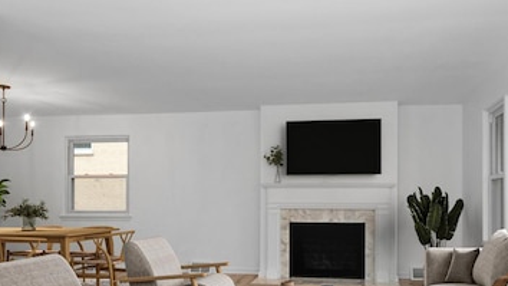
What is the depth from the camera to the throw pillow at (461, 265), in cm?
428.1
